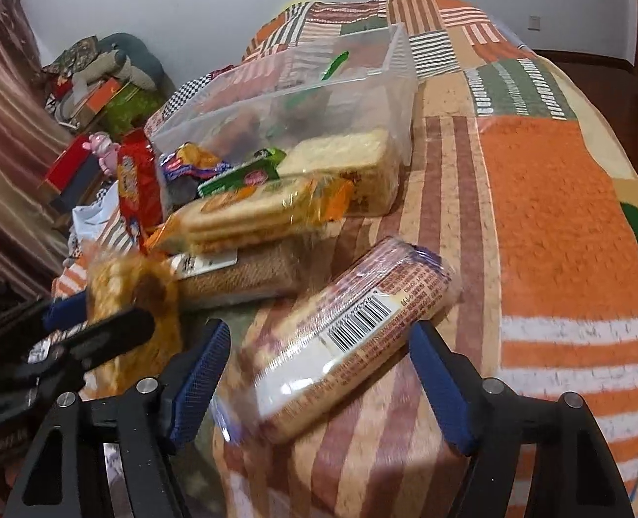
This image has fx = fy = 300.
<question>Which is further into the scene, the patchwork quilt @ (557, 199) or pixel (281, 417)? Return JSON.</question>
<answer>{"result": "patchwork quilt @ (557, 199)"}</answer>
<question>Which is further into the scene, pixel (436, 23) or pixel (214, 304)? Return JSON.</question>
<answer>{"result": "pixel (436, 23)"}</answer>
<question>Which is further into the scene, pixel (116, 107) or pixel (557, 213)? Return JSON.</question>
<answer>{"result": "pixel (116, 107)"}</answer>
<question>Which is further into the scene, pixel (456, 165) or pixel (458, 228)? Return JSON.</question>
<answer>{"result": "pixel (456, 165)"}</answer>
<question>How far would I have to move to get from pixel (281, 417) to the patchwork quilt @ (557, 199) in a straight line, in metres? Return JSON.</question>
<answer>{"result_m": 0.192}</answer>
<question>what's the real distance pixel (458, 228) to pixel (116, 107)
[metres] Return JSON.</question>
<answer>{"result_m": 1.744}</answer>
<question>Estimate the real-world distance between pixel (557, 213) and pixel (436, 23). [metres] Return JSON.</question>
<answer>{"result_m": 0.556}</answer>
